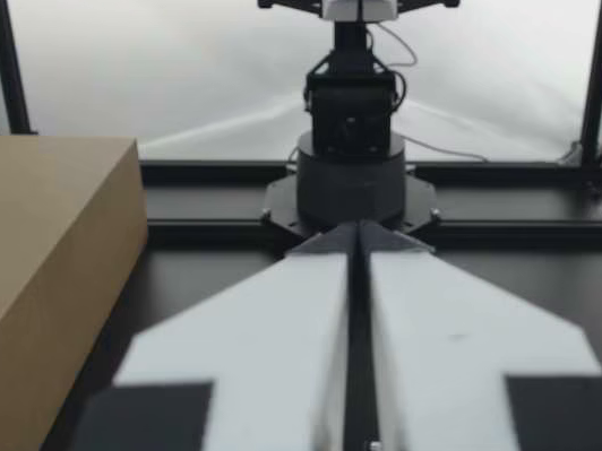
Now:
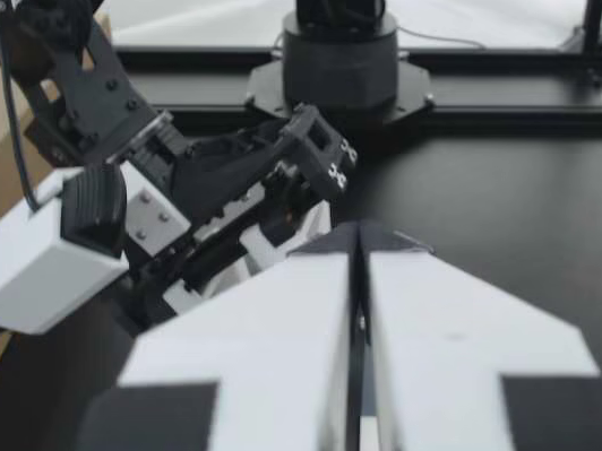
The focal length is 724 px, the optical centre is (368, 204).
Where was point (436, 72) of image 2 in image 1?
[441, 186]
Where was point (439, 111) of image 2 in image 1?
[445, 225]
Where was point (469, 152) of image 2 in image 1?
[474, 266]
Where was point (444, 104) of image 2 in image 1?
[449, 218]
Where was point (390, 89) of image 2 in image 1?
[399, 205]
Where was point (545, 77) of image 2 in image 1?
[546, 190]
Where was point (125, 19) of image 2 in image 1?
[147, 134]
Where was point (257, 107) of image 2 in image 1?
[272, 222]
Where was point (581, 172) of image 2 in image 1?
[581, 286]
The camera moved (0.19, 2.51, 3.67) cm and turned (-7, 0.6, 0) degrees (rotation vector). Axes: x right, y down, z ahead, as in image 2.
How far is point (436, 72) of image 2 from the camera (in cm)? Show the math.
Same point in image 1: (441, 186)
Lens distortion: small
Corrected for the turn = (441, 186) rotated by (7, -0.6, 0) degrees = (434, 97)
Shift in y = 97 - 72 = 25 px
Pixels from centre = 97 - 204 = -107 px
Depth = (focal length * move down - pixels from centre * move ahead) / shift = (724 * 2.51 - (-107) * 3.67) / 25 = (1817.24 - (-392.69)) / 25 = 2209.93 / 25 = 88.4 cm
